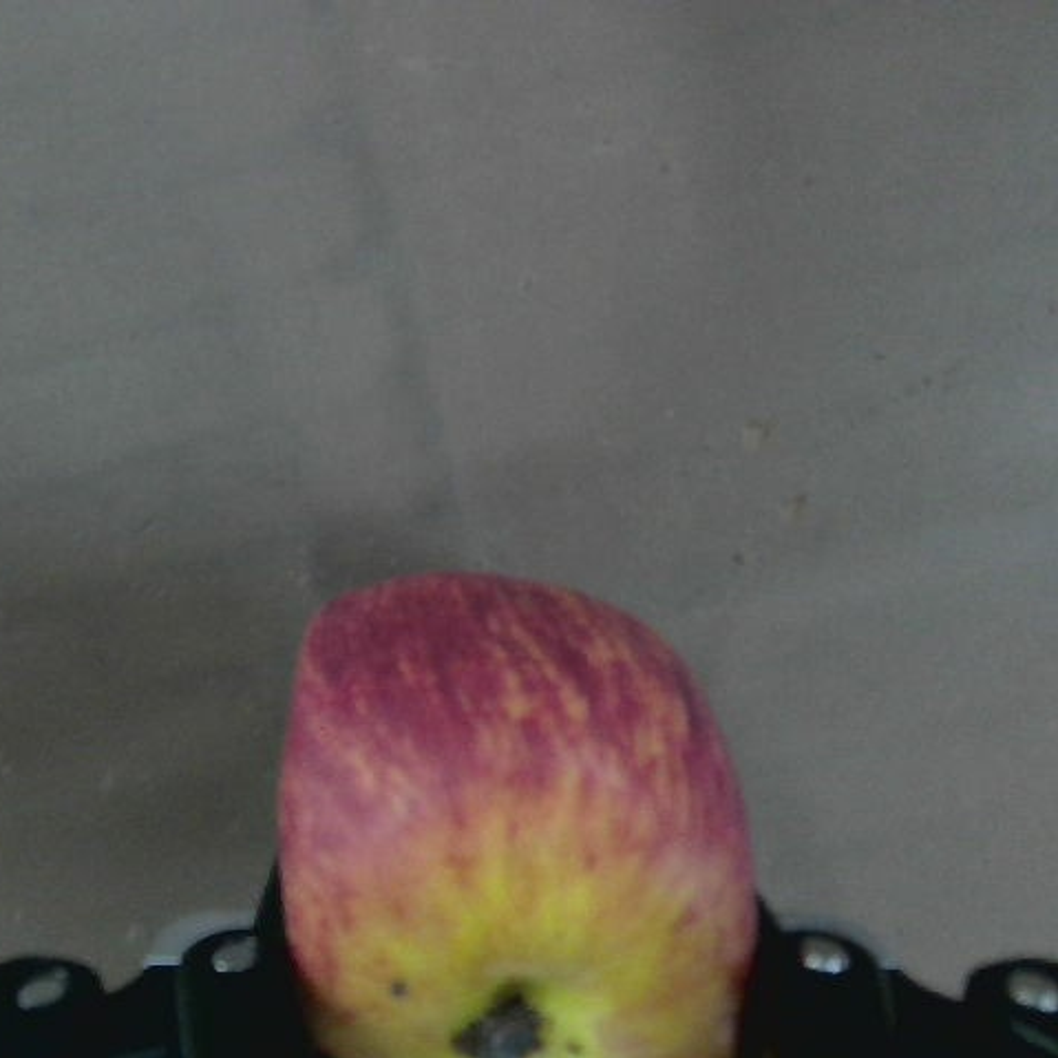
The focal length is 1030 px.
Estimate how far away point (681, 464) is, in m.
0.158
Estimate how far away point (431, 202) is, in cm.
14.7
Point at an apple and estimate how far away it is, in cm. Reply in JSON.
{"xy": [515, 873], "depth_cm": 10.3}
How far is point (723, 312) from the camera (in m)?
0.152
